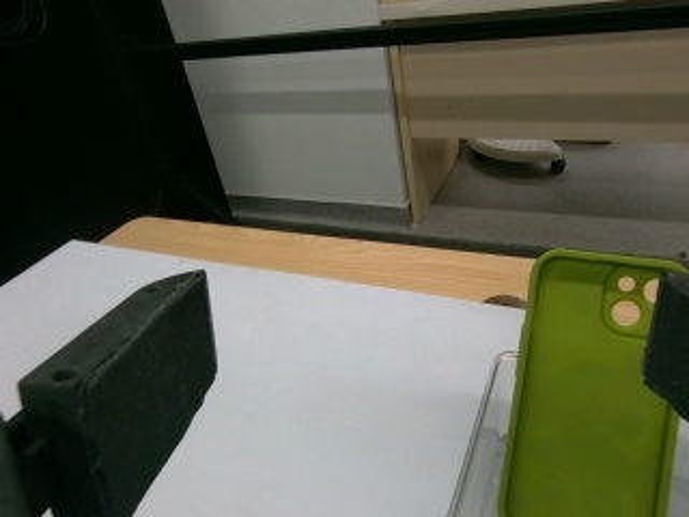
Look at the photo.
How far off is the case @ 591,397 from whoever took this picture? Measure in centimetres. No need to be exact. Answer in JSON. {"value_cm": 22}
Estimate, in the real 3D scene, the distance from the surface at 222,324 to the case @ 591,397. Measure in centimetres. No need to be exact. Answer in JSON. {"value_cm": 32}
Can you tell how far the surface at 528,253 is from the camera? Measure in centimetres. No need to be exact. Answer in JSON. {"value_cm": 139}
With the surface at 541,483 as zero, what's the depth of the surface at 197,72? Measure in centimetres. No need to be exact. Answer in JSON. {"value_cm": 142}
Quick one: depth of the surface at 222,324? Measure in centimetres. No need to be exact. Answer in JSON. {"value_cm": 44}
Please tell me the depth of the surface at 431,315 as seen from the camera. Measure in centimetres. No need to be exact. Answer in JSON. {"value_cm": 39}
What's the distance between the surface at 541,483 and the surface at 388,238? Measure in centimetres. No need to be exact. Answer in JSON. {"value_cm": 140}
Work out how far the surface at 429,210 is from the surface at 197,72. Measure in centimetres. No need to be exact. Answer in JSON. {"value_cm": 94}
